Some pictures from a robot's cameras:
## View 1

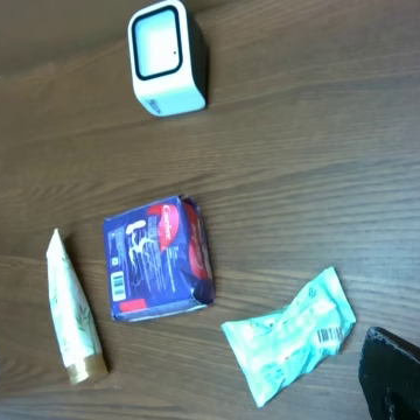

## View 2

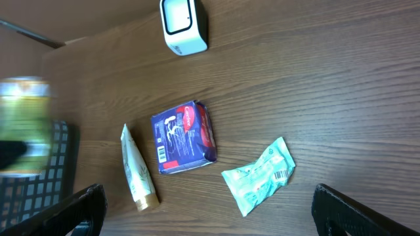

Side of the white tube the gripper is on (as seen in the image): right
